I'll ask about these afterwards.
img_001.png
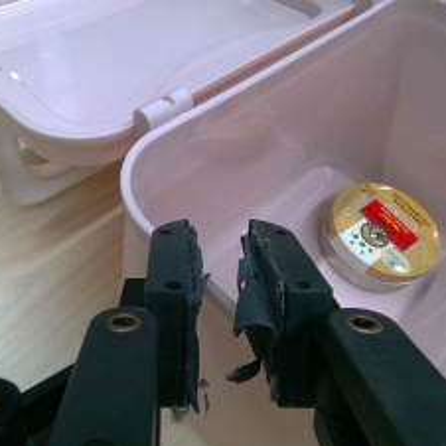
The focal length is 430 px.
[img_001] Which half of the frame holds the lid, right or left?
left
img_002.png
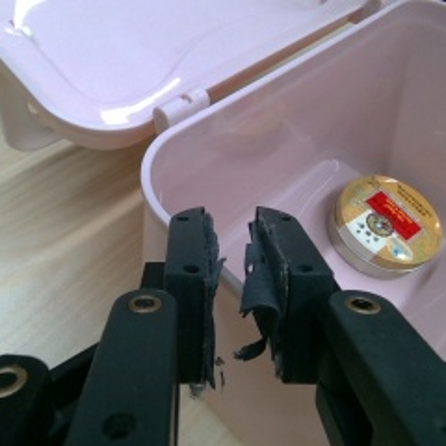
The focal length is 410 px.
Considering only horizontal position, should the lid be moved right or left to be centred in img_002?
right
